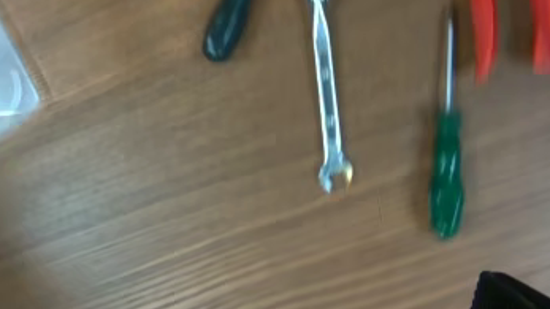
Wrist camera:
[request] State whether the gripper appears to the left or right of the wrench at 336,168 in the photo.
[reply] Left.
[request] Is the straight-line distance from the robot's fingertips to the black-handled screwdriver at 227,26 at most 40 cm?
[reply] Yes.
[request] Would the fingertips overshoot the level of the wrench at 336,168 were the gripper moved 30 cm forward along its axis?
[reply] Yes.
